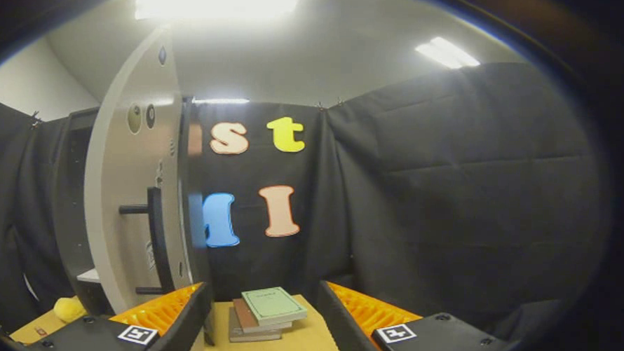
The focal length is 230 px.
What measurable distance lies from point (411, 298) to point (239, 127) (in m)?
1.215

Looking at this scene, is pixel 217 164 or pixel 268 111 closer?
pixel 217 164

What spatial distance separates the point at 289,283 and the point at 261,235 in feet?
1.067

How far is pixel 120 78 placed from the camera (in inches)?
4.63

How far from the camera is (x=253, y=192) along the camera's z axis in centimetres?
100.5

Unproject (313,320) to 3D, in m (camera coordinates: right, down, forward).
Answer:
(0.034, 0.586, 0.656)

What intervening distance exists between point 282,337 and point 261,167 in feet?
2.725

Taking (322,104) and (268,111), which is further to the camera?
(322,104)

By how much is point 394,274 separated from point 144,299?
97.0cm

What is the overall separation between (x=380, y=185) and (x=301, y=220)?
42.5 cm

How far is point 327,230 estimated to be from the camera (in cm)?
108.3

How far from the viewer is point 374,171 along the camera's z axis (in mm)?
1011

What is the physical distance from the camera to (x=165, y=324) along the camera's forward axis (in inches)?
2.66

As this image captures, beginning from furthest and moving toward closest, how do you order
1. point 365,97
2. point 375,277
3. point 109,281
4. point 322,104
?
point 322,104
point 365,97
point 375,277
point 109,281

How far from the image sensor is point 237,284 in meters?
0.886

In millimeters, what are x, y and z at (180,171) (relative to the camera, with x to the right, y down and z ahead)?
(-270, -16, 409)

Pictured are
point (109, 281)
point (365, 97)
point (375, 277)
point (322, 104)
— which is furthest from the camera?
point (322, 104)

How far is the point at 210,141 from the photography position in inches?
38.05

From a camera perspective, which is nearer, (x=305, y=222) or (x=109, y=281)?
(x=109, y=281)

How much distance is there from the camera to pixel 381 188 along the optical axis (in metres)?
0.976

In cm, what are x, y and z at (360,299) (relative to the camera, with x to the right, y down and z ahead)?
(3.4, 8.4, 11.7)

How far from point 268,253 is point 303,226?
23.5 centimetres

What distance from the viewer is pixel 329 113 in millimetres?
1281
